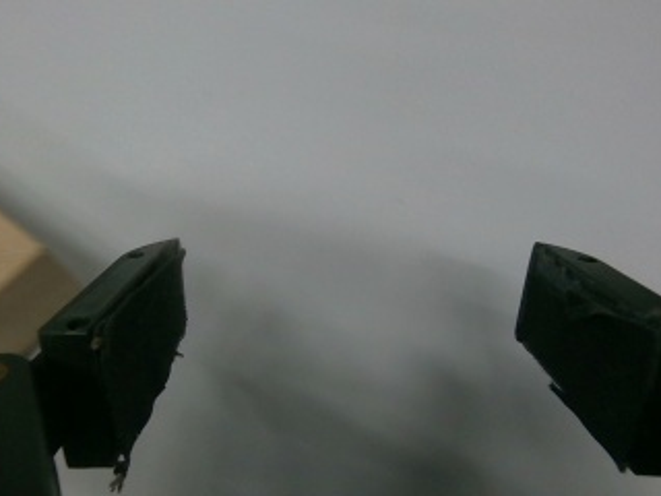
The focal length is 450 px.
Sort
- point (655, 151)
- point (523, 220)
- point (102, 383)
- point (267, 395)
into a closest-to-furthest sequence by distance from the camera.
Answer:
1. point (102, 383)
2. point (267, 395)
3. point (523, 220)
4. point (655, 151)

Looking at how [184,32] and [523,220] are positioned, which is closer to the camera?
[523,220]

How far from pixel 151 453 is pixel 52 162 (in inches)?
3.74

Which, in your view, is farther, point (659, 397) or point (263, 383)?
point (263, 383)

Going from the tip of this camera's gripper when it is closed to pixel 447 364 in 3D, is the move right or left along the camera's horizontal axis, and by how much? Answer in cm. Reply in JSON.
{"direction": "right", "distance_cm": 2.8}

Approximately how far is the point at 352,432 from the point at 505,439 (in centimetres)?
3.8

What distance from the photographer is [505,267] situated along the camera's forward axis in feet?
0.45

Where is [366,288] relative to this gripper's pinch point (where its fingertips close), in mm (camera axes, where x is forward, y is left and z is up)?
(15, -7, -5)

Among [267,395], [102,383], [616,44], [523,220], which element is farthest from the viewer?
[616,44]

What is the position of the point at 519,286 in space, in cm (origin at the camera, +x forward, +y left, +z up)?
(13.3, -5.5, -1.1)

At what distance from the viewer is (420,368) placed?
118mm

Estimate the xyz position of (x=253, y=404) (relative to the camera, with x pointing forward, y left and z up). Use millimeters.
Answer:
(110, 19, -38)

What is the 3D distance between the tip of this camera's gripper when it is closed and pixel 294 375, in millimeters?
29

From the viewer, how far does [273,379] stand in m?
0.11

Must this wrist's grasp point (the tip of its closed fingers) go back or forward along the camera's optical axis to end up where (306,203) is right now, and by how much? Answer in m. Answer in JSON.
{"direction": "forward", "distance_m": 0.026}

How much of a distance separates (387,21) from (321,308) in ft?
0.42

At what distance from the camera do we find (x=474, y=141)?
15.8 cm

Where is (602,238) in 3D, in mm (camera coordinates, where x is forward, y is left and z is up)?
(144, -85, 3)

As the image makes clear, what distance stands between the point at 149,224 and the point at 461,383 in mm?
98

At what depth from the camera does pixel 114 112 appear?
0.15m

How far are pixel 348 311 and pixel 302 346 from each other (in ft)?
0.05

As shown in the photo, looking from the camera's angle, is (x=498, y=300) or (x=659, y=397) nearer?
(x=659, y=397)

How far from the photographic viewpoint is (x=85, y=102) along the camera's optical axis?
15.0 cm

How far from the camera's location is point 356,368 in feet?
0.38

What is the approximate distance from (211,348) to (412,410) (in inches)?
2.09

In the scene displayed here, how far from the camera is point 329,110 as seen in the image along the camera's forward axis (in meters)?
0.16

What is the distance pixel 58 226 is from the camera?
0.416 ft
